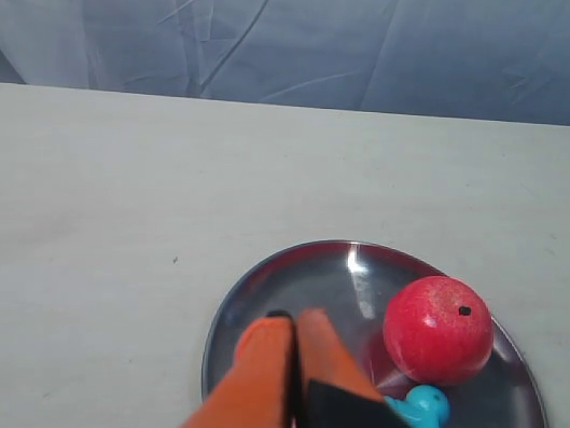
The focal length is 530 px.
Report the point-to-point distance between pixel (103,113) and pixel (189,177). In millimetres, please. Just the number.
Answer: 124
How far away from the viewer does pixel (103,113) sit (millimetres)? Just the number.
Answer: 556
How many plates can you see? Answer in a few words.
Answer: Just one plate.
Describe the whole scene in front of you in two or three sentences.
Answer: A dark, shiny round plate sits on a pale tabletop, holding a round red item that looks like a pomegranate or apple, along with a small turquoise object. My orange and black gripper fingers reach over the plate and hide part of it. Behind the table hangs a bluish-grey, wrinkled sheet or cover.
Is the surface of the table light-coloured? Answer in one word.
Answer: Yes
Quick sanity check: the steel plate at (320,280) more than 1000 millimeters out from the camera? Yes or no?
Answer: no
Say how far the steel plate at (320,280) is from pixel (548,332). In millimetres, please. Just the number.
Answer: 209
